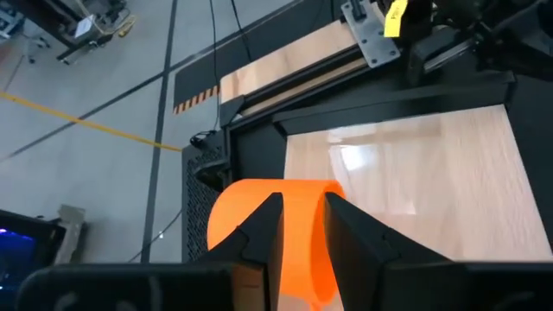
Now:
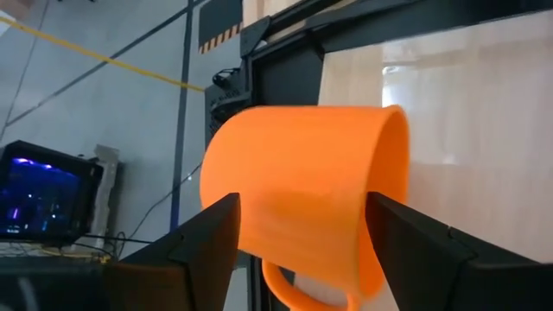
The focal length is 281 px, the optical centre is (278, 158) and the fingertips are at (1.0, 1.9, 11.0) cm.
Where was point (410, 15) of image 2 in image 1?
[343, 114]
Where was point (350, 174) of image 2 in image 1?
[303, 225]
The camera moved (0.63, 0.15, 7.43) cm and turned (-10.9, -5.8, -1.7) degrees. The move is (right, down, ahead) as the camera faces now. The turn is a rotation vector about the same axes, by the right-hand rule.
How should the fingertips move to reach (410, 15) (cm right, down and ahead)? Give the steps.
Match in image 1: (343, 114)
Lens distortion: small
Corrected for the turn = (343, 114) rotated by (10.9, 5.8, 1.7) degrees = (380, 57)
Parallax in y = 57 - 15 = 42 px
Pixels from centre = 57 - 158 = -101 px
Depth = (focal length * move down - pixels from centre * move ahead) / parallax = (281 * 0.15 - (-101) * 7.43) / 42 = (42.15 - (-750.43)) / 42 = 792.58 / 42 = 18.9 cm
Right of the camera = (x - centre x) * depth / focal length = (410 - 278) * 18.9 / 281 = 8.9 cm
Down from the camera = (y - centre y) * depth / focal length = (15 - 158) * 18.9 / 281 = -9.6 cm
From the fingertips = (right, down, depth) - fingertips = (8.9, -9.6, 18.9) - (1.0, 1.9, 11.0) = (7.9, -11.5, 7.9) cm
Between the fingers? no
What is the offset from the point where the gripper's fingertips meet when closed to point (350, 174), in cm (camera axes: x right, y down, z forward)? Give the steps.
Match in image 1: (303, 225)
Lens distortion: small
Corrected for the turn = (303, 225) rotated by (10.9, 5.8, 1.7) degrees = (330, 172)
Parallax in x = 330 - 350 = -20 px
Pixels from centre = 330 - 278 = 52 px
Depth = (focal length * move right - pixels from centre * move ahead) / parallax = (281 * 0.63 - 52 * 7.43) / (-20) = (177.03 - 386.36) / (-20) = -209.33 / (-20) = 10.5 cm
Right of the camera = (x - centre x) * depth / focal length = (350 - 278) * 10.5 / 281 = 2.7 cm
Down from the camera = (y - centre y) * depth / focal length = (174 - 158) * 10.5 / 281 = 0.6 cm
From the fingertips = (right, down, depth) - fingertips = (2.7, 0.6, 10.5) - (1.0, 1.9, 11.0) = (1.7, -1.3, -0.5) cm
Between the fingers? maybe
